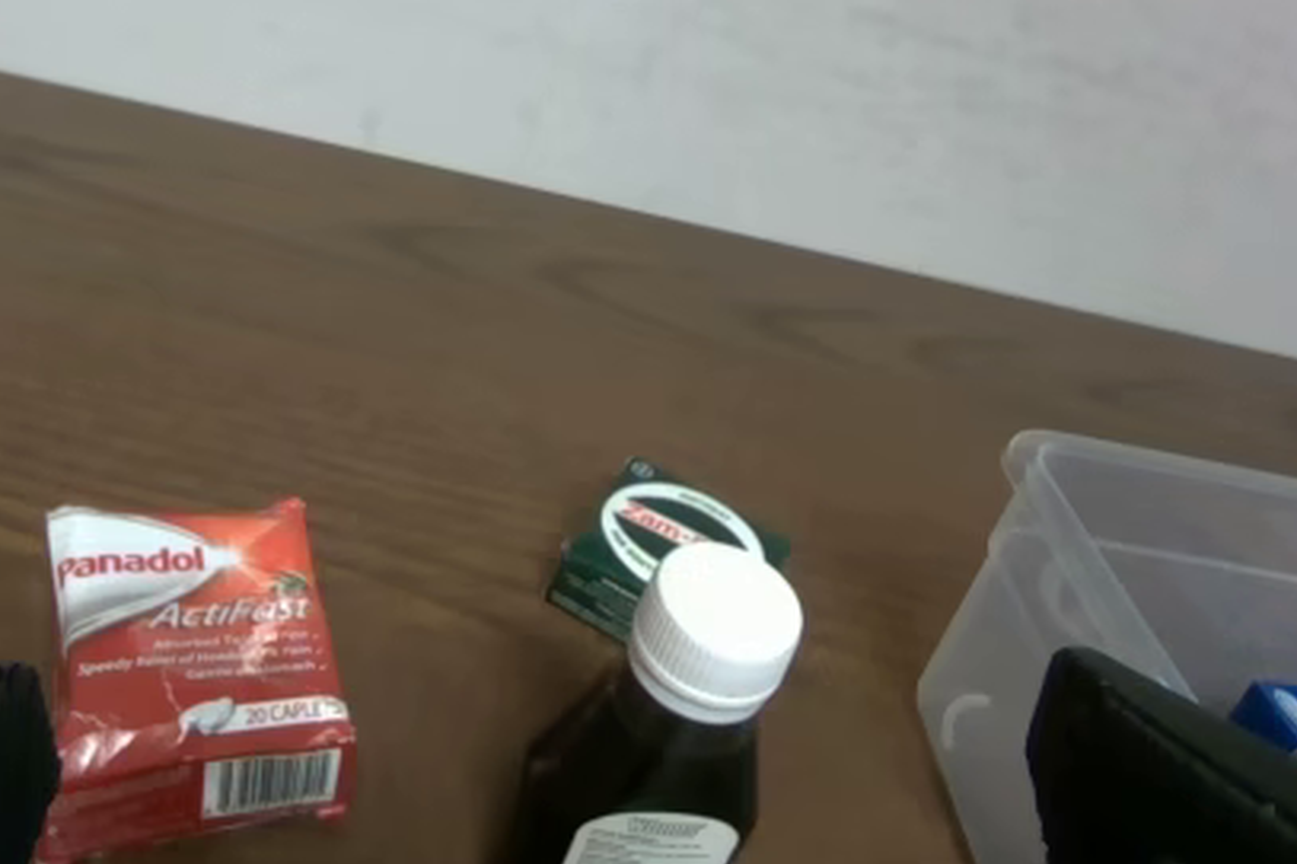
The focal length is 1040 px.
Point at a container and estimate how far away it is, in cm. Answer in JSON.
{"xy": [1228, 575], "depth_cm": 31.3}
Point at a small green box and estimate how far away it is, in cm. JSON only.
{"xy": [661, 514], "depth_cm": 34.9}
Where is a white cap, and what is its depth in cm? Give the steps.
Location: (718, 610)
Edge pixels: (676, 708), (753, 554)
Span in the image = sqrt((753 - 676)^2 + (708 - 554)^2) = 172 px
Actual span: about 3.3 cm
Depth = focal length * actual span / span in the image = 1040 * 3.3 / 172 = 20.0 cm
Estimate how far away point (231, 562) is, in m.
0.276
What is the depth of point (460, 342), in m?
0.460
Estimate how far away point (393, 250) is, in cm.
51.6
